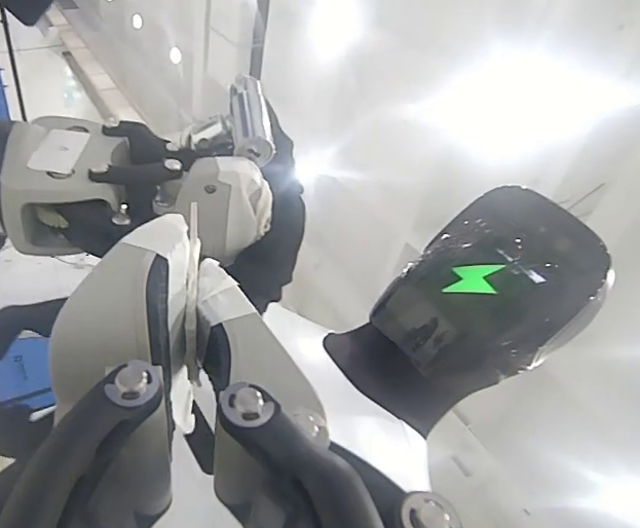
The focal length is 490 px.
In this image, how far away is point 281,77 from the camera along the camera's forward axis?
5.916m

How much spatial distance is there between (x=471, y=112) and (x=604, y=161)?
44.81 inches

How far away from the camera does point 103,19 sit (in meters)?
6.939

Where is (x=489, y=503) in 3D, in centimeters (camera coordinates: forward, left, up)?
(548.5, -173.1, -248.1)

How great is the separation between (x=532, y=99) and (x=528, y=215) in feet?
14.477

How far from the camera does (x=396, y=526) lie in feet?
0.249

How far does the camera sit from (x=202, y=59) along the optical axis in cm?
636.0

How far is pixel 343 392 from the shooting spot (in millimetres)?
454

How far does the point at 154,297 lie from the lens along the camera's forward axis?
9.9 centimetres

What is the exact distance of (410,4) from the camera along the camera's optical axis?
15.768 ft

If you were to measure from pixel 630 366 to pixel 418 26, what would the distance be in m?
3.344

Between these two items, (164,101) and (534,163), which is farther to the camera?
(164,101)

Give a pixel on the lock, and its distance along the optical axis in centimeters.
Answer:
(250, 115), 22.8 centimeters

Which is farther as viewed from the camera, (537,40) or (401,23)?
(401,23)

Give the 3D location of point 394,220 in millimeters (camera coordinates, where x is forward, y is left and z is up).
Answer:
(5615, -777, 465)

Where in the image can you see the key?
(197, 251)

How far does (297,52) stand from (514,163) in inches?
102.78

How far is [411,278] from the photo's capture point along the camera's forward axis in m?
0.555

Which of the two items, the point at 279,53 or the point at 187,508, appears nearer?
the point at 187,508
